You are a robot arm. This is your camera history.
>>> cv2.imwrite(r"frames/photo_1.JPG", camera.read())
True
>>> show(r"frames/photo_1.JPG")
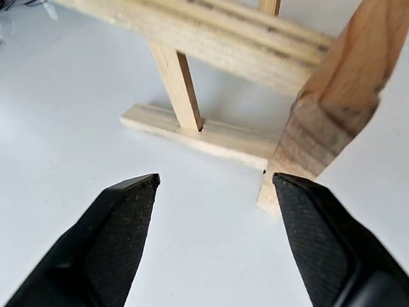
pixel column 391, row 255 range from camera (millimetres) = 53
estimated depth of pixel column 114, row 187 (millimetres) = 75
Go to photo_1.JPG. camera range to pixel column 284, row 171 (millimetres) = 121
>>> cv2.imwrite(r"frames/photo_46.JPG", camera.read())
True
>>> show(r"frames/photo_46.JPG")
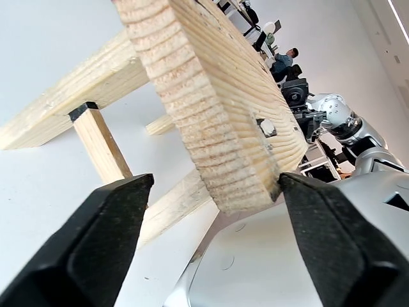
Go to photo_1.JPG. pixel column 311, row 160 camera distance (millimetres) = 103
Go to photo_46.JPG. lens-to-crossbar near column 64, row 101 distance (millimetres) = 149
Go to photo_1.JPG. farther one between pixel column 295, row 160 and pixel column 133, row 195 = pixel column 295, row 160
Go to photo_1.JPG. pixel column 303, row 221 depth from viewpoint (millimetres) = 72
